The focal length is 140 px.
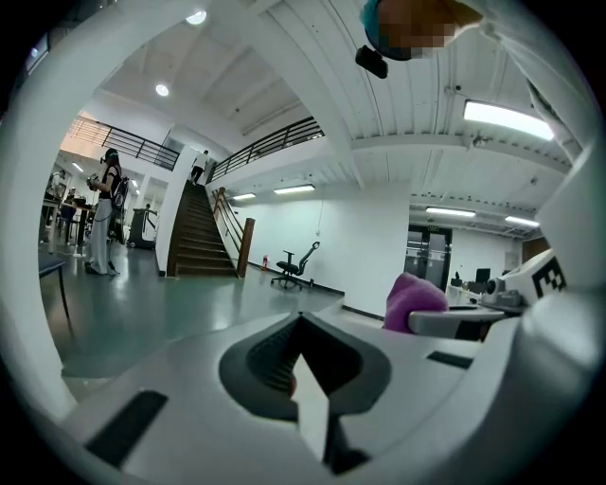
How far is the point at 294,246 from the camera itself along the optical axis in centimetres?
371.8

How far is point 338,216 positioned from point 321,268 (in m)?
1.251

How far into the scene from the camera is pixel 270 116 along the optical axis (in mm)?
4673

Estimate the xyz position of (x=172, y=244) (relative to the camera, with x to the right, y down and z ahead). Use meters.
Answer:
(-1.957, 0.028, 1.747)

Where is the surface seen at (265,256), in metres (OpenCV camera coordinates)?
(-1.052, 0.391, 4.132)

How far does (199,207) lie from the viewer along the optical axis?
372.1cm

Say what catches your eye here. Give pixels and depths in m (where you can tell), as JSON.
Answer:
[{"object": "cloth", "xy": [412, 298], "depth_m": 0.134}, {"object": "person", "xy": [103, 210]}, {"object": "staircase", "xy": [195, 232], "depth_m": 2.854}]

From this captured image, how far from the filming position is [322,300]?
7.688 ft

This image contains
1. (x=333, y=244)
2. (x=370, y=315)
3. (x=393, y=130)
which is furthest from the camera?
(x=333, y=244)

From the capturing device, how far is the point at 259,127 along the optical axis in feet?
17.364

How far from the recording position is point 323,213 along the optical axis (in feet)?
11.094

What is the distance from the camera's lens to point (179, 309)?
106.6 cm

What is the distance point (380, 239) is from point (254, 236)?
3.744 metres

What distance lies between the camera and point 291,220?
3.905 metres

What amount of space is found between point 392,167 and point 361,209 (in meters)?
1.059

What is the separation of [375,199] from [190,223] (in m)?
4.292

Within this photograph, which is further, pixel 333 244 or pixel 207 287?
pixel 333 244

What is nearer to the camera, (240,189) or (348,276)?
(348,276)
